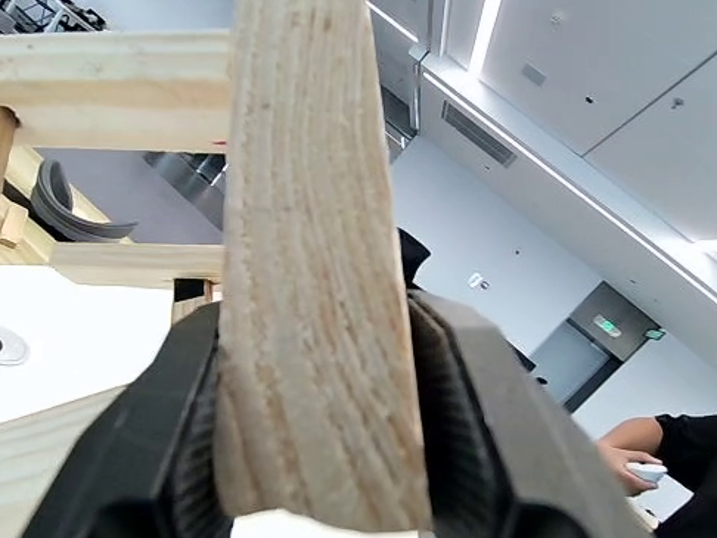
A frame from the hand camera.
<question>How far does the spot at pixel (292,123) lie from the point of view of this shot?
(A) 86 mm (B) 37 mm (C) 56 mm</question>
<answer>A</answer>
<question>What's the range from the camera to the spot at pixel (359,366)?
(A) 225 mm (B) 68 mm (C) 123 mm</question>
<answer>B</answer>
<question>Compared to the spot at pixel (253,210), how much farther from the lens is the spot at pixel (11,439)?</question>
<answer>23 mm.</answer>
